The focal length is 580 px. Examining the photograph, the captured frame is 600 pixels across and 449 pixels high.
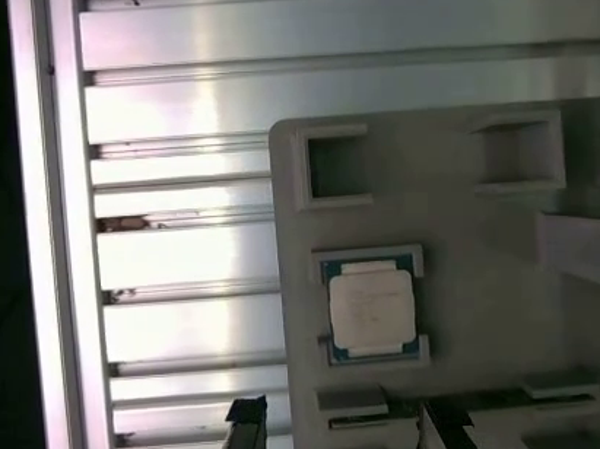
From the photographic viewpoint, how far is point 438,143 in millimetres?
305

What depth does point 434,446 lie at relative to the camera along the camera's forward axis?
135 millimetres

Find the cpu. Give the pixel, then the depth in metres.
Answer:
(372, 306), 0.297 metres

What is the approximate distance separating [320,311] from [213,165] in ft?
0.317

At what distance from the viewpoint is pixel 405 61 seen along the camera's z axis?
309mm

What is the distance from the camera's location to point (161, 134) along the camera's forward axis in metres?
0.309

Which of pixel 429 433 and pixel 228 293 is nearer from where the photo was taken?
pixel 429 433

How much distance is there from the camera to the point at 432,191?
30.7 centimetres

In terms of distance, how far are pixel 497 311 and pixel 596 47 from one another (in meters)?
0.156

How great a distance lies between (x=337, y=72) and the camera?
0.307m

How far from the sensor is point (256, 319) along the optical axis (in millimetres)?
317

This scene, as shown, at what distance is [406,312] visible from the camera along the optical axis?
0.297 metres

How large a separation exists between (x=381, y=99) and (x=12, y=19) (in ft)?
0.659

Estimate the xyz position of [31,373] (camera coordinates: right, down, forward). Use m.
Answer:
(-0.521, 0.290, 1.135)

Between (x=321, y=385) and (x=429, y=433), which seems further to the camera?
(x=321, y=385)

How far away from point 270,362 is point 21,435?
40.79 inches

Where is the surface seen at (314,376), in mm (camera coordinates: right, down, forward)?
(8, 81, 312)
